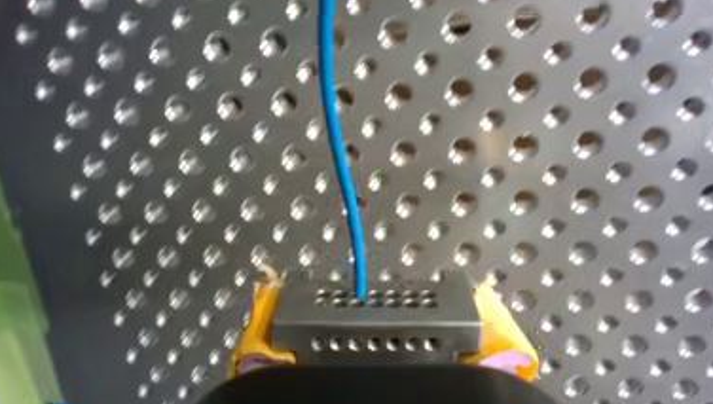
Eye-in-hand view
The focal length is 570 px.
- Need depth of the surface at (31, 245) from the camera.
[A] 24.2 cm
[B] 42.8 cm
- A
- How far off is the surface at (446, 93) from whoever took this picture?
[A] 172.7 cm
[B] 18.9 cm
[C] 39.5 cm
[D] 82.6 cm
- B
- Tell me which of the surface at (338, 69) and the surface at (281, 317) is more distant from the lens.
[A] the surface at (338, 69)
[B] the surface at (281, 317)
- A
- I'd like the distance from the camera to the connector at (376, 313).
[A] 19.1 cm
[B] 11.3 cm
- B
